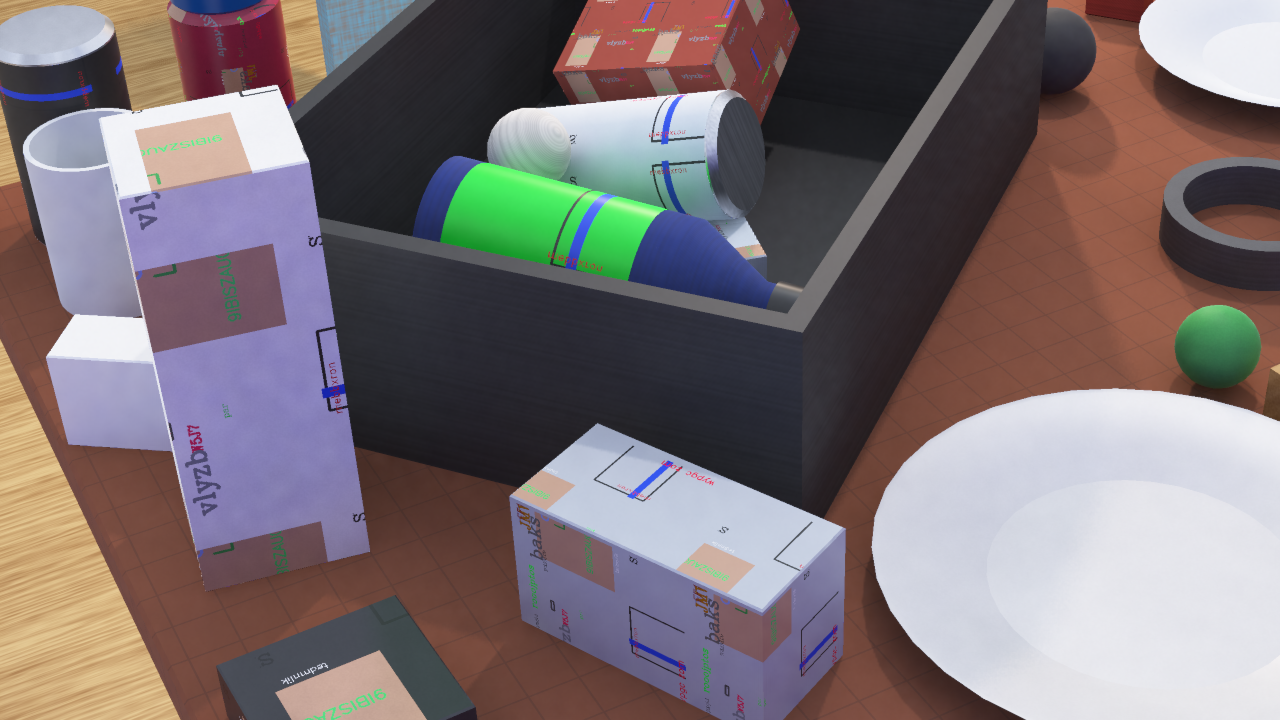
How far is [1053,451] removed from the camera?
0.926 m

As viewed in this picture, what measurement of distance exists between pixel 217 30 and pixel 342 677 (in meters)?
0.467

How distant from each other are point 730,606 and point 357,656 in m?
0.153

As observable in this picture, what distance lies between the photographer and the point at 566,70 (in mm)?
1112

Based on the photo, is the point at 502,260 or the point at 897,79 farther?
the point at 897,79

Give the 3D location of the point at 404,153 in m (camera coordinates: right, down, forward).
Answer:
(-0.126, -0.111, 1.089)

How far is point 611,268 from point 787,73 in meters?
0.310

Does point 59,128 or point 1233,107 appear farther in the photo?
point 1233,107

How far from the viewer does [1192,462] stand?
3.012 ft

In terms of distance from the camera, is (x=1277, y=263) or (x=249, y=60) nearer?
(x=1277, y=263)

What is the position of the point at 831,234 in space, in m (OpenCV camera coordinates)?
(0.103, -0.068, 1.099)

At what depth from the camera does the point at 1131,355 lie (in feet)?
3.287

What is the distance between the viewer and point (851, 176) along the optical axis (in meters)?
1.148

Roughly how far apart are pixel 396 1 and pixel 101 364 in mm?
1986

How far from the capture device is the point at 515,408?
2.985 ft

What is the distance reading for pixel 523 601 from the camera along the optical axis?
0.855 metres

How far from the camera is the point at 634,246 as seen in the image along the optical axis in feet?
3.131
